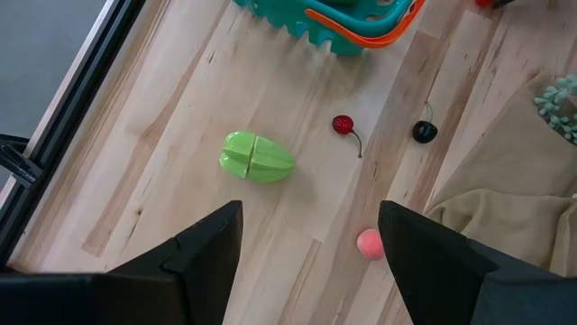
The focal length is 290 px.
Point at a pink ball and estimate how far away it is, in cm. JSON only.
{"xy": [370, 244], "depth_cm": 30.2}
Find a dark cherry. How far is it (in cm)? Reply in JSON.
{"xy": [425, 131], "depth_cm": 31.9}
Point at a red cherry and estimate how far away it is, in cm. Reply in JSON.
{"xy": [343, 123], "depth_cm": 32.4}
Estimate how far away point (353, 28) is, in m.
0.273
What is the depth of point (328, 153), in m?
0.336
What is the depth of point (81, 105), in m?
0.339
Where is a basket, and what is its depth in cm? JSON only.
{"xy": [334, 22], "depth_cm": 27.6}
